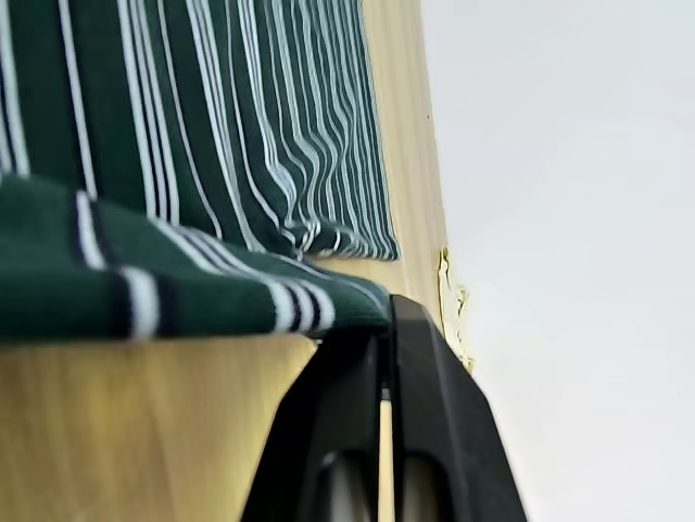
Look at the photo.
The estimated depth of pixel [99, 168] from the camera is ninety-eight millimetres.
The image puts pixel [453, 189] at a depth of six hundred sixty-three millimetres.
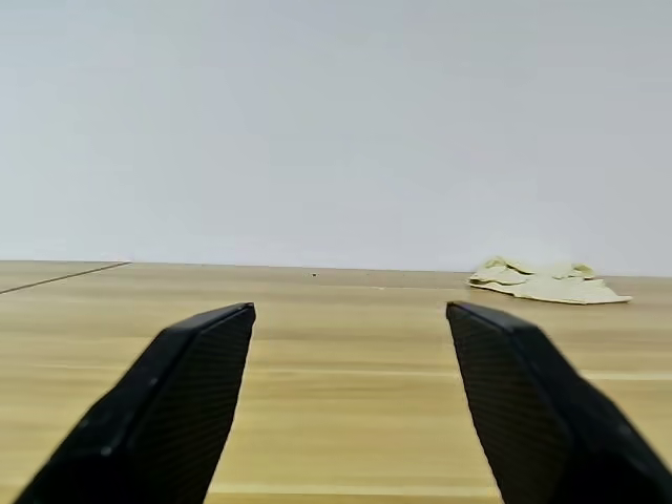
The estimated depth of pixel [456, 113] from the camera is five hundred sixteen millimetres.
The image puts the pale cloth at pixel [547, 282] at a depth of five hundred twenty-nine millimetres.
